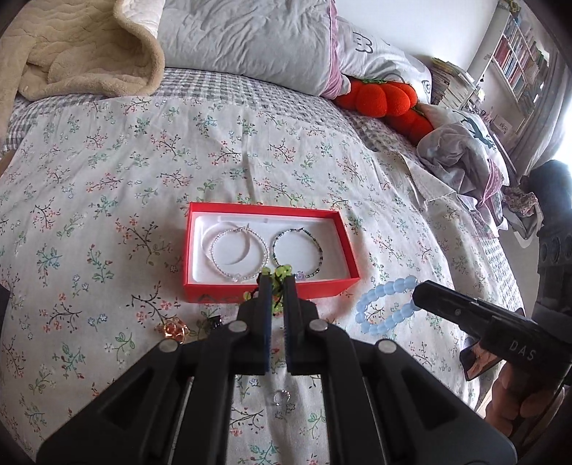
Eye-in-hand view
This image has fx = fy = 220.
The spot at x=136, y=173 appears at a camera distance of 274 millimeters.
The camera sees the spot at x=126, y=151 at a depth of 296 millimeters.
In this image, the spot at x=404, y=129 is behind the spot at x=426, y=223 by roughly 266 millimeters.
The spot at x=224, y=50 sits 456 millimeters from the camera.
